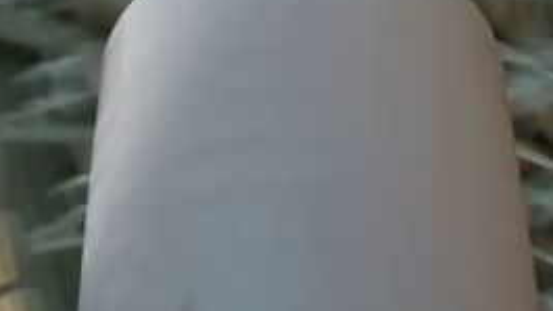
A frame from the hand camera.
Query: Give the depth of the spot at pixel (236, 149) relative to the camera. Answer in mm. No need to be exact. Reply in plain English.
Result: From the lens, the spot at pixel (236, 149) is about 80 millimetres away.
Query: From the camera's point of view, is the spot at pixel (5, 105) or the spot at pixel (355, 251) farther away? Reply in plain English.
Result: Out of the spot at pixel (355, 251) and the spot at pixel (5, 105), the one further from the camera is the spot at pixel (5, 105).
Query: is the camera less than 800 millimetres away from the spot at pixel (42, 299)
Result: Yes
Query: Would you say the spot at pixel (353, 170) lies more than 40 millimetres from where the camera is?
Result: Yes
